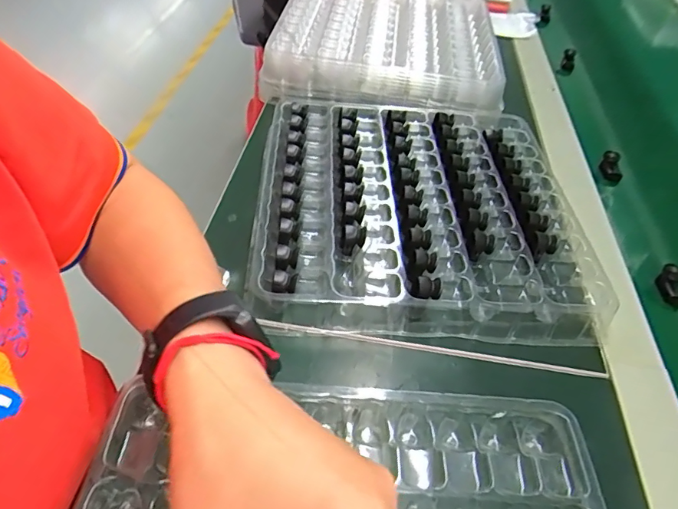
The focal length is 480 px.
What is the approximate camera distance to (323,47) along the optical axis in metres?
0.51

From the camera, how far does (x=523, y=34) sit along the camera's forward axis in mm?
733

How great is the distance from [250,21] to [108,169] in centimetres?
120.7

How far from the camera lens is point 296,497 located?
151 millimetres

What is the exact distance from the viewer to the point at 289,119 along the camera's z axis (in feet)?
1.49

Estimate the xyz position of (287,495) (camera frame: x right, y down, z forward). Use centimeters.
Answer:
(-1.6, 7.7, 15.2)

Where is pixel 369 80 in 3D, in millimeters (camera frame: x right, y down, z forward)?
(31, -180, 493)

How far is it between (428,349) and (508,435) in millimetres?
72

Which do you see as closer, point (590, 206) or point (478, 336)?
point (478, 336)

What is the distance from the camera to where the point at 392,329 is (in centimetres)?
33.1

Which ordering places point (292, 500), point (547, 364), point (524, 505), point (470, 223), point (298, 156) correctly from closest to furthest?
point (292, 500) < point (524, 505) < point (547, 364) < point (470, 223) < point (298, 156)

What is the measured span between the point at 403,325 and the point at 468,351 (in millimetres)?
47

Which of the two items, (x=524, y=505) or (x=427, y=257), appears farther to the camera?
(x=427, y=257)

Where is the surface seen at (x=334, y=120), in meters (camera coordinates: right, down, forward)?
(-0.004, -0.131, 0.469)

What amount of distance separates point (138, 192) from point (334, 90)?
0.28 meters

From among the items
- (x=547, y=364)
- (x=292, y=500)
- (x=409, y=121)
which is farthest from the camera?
(x=409, y=121)

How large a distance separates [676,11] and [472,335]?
1.14 m

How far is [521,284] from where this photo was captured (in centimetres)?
34.5

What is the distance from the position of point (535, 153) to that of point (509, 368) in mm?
223

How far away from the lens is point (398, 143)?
43.5cm

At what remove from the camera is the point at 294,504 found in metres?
0.15

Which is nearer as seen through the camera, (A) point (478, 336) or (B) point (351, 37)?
(A) point (478, 336)

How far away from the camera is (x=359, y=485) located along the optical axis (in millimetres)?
156
